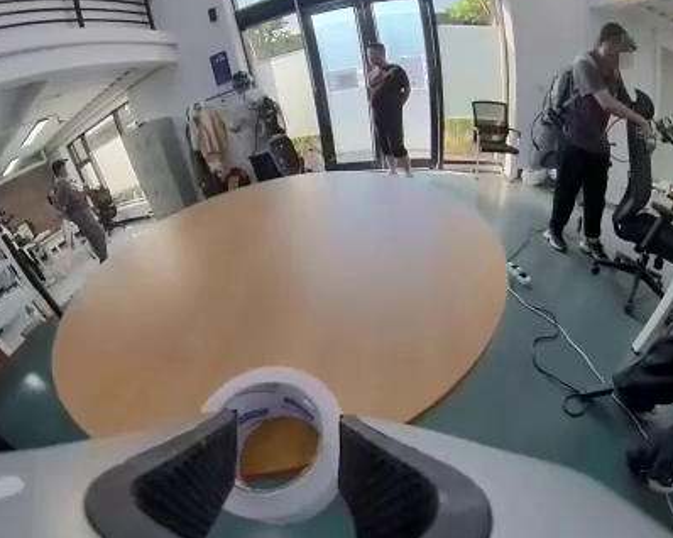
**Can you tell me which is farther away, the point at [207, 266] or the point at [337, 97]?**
point at [337, 97]

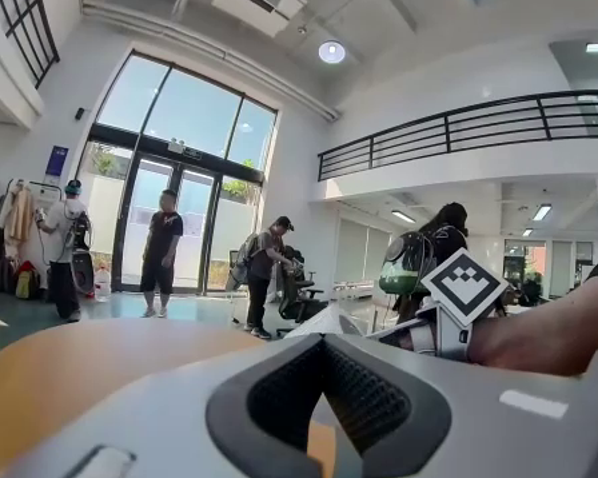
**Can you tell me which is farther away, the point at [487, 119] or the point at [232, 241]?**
point at [232, 241]

